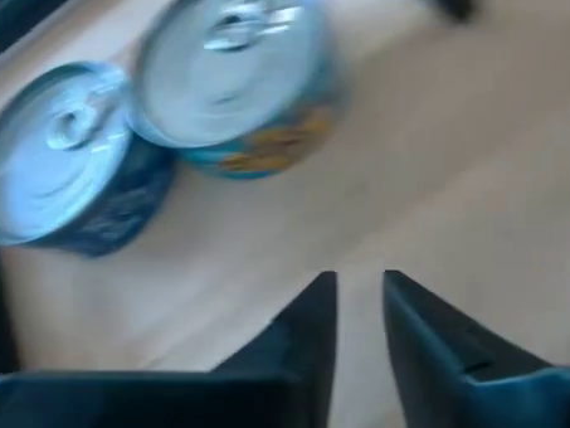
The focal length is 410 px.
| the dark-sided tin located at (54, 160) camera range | 18.0cm |
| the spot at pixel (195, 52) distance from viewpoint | 17.0cm |
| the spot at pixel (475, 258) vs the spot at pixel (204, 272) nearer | the spot at pixel (475, 258) |
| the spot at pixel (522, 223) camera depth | 13.2cm |
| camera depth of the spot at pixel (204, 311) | 16.7cm |
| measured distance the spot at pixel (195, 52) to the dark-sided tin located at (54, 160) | 7.5cm |
